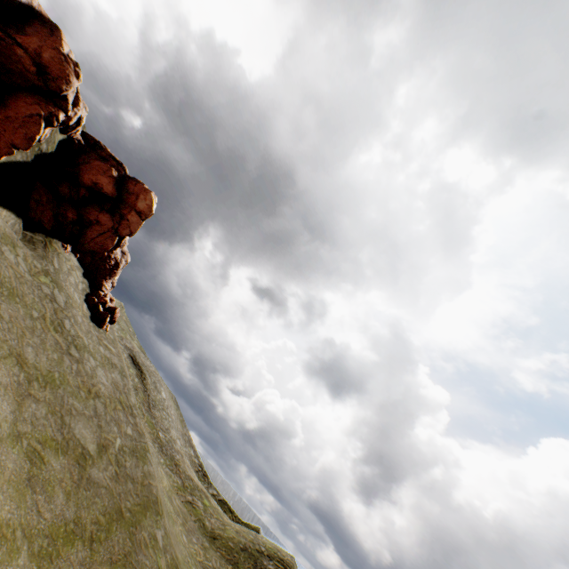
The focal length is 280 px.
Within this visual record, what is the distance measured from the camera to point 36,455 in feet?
35.2

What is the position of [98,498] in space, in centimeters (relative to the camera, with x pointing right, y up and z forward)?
(-848, -974, 1295)

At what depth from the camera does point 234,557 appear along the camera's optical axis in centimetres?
2788

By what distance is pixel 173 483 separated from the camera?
30.9 metres

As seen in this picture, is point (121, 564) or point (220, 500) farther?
point (220, 500)

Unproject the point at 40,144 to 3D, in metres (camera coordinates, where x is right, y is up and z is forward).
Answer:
(-15.17, 8.71, 17.69)

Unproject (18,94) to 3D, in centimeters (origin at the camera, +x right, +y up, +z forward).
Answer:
(-1349, 962, 1441)

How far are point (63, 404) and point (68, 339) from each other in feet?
13.7

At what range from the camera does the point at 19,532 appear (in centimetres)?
844

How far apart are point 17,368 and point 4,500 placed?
5069 millimetres

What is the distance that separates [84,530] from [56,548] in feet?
5.75

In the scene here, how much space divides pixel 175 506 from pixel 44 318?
22064 mm

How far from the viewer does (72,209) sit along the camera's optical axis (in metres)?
20.9

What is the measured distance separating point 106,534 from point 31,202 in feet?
61.6

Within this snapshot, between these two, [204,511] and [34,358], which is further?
[204,511]

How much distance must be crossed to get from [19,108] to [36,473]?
16.8 m

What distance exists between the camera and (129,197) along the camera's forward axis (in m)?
24.6

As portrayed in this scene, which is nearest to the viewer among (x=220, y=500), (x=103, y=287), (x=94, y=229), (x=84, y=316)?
(x=84, y=316)

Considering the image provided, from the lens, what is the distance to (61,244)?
2000 cm

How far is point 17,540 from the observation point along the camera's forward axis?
27.1 ft

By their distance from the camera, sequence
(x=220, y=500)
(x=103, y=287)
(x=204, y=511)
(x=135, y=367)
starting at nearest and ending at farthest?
(x=103, y=287), (x=204, y=511), (x=135, y=367), (x=220, y=500)

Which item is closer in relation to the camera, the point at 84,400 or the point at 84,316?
the point at 84,400

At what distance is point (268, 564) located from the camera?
96.8 ft
